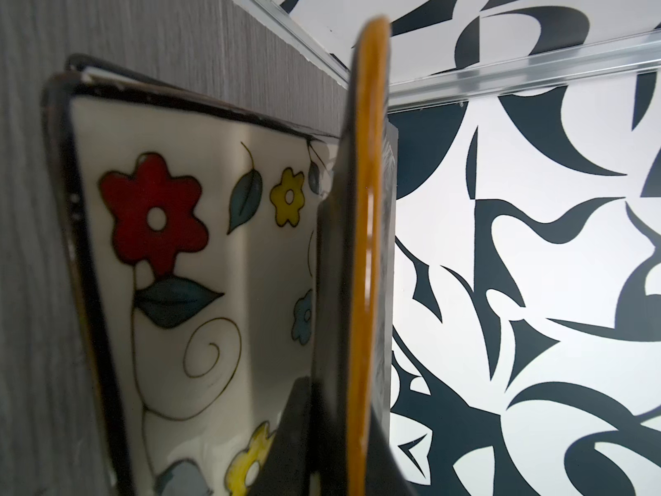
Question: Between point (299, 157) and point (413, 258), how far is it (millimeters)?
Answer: around 373 mm

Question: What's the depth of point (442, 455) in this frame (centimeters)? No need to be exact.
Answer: around 52 cm

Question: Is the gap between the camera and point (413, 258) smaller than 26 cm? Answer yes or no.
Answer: no

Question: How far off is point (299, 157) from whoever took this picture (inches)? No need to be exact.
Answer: around 6 in

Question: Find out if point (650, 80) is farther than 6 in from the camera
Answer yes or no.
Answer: yes

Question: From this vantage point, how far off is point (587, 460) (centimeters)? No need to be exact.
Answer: around 42 cm

